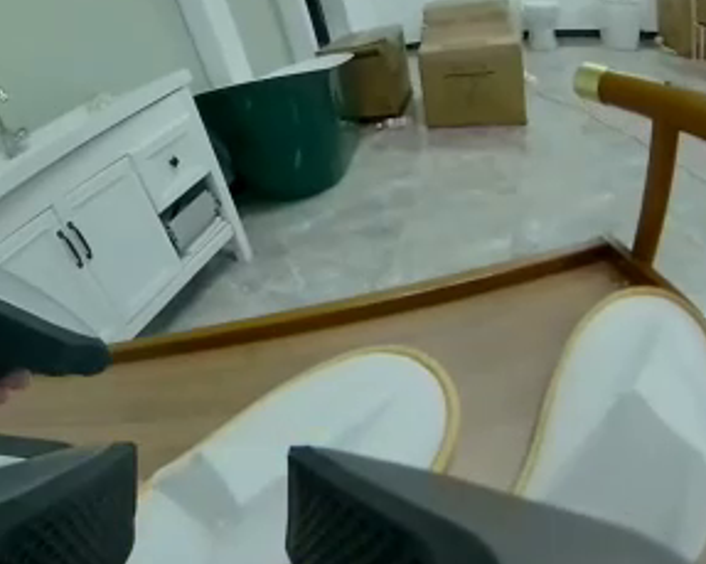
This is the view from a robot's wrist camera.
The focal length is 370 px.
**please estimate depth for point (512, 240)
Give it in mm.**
1369

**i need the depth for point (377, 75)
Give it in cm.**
223.0

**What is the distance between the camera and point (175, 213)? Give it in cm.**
110.8

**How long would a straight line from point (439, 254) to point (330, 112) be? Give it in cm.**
83.0

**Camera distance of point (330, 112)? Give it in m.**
1.652

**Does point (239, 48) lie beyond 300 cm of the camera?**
nope

